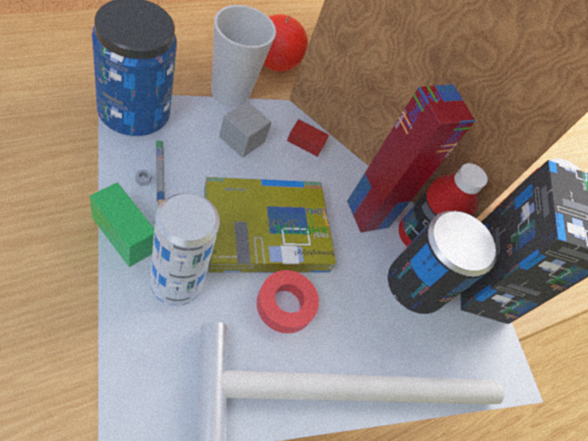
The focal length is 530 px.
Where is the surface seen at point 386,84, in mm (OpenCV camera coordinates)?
(105, -155, 611)

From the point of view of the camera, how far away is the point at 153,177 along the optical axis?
23.97 inches

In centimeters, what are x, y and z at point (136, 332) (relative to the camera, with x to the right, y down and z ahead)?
(-15.3, 10.9, 51.2)

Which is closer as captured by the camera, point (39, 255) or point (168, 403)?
point (168, 403)

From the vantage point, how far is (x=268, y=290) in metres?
0.551

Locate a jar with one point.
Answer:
(133,65)

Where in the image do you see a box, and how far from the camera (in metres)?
[543,242], 0.505 metres

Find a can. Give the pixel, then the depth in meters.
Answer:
[182, 247], 0.429 meters

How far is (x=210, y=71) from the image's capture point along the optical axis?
72.1cm

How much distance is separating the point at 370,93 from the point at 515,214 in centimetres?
21.3

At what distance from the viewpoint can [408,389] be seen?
0.529 meters

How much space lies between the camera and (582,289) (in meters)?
0.691

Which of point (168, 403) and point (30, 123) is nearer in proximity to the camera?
point (168, 403)

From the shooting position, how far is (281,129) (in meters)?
0.699

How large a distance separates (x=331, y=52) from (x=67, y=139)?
0.325 meters

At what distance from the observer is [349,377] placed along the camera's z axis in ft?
1.713

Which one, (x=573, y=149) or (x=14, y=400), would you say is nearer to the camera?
(x=14, y=400)

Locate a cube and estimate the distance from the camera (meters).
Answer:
[244,129], 0.627 meters

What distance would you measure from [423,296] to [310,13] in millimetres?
504

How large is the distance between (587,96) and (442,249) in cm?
18.5

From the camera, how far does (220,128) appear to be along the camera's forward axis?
25.54 inches
